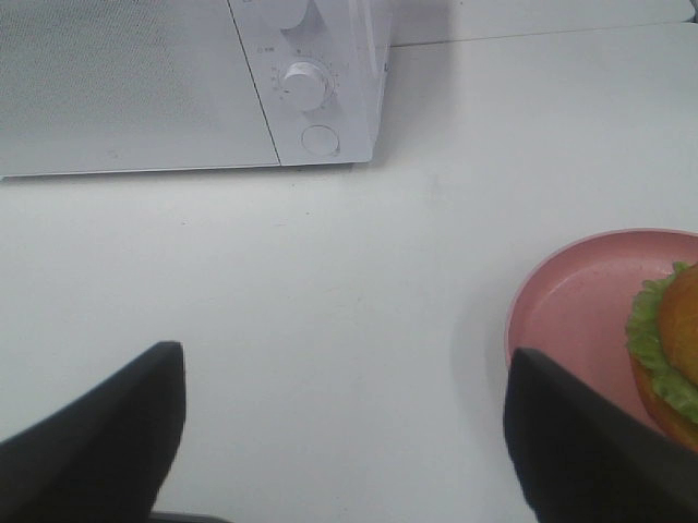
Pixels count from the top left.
**find the forward offset of the round pink plate at (573, 317) from the fingertips along the approach axis**
9.2 in

**how far in front of the tool tip is the burger at (674, 350), along the approach**
5.6 in

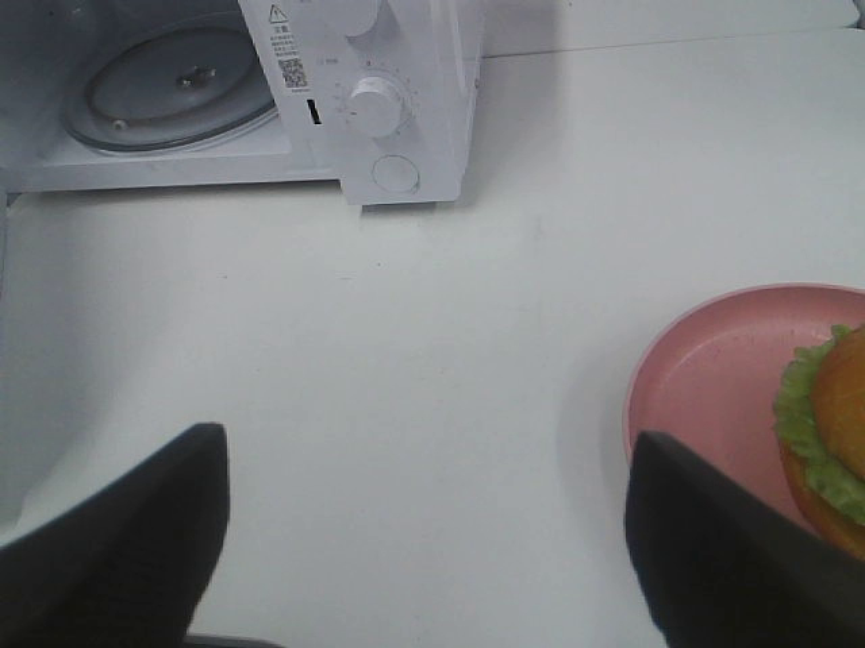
**find the forward offset of the pink plate at (703, 392) from the fingertips along the approach axis**
9.2 in

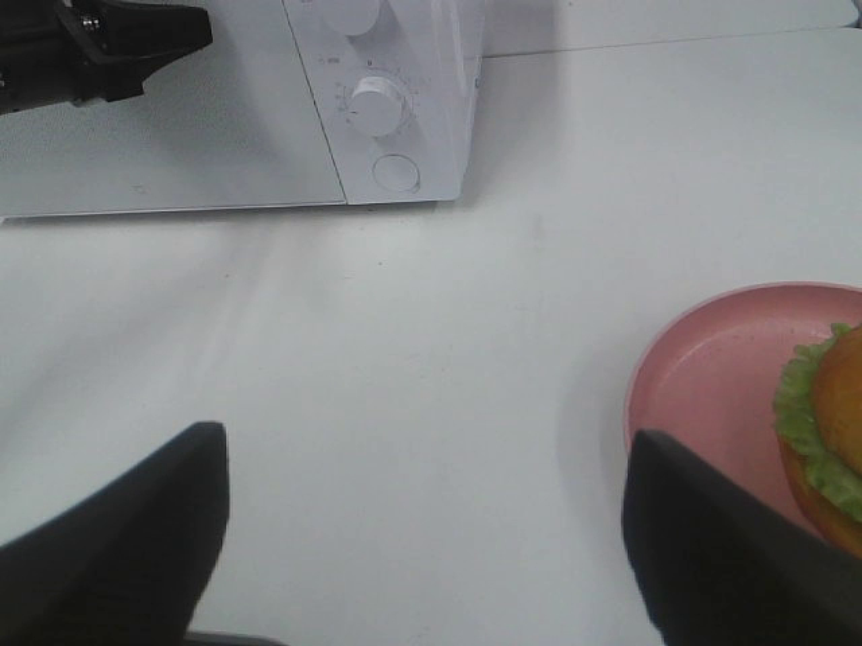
**find the forward offset of the burger at (834, 424) from the fingertips along the approach axis**
5.6 in

